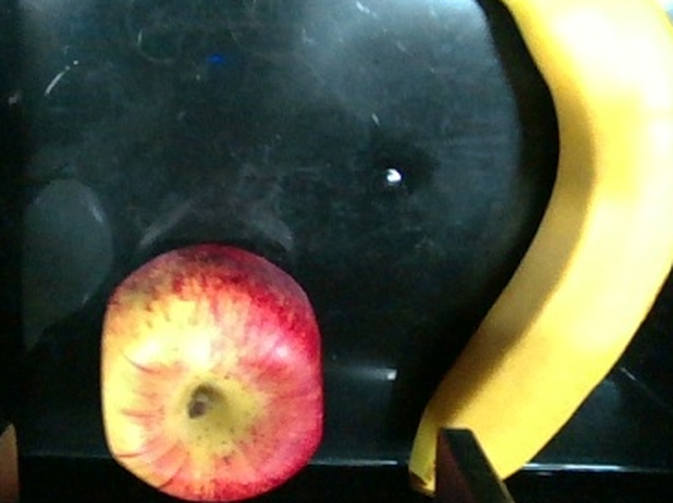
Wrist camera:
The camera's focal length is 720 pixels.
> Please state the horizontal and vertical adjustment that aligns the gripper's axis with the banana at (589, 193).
10.7 cm to the right; 5.9 cm up.
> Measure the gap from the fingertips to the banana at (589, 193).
13.5 cm.
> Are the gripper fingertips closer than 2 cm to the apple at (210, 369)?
No.
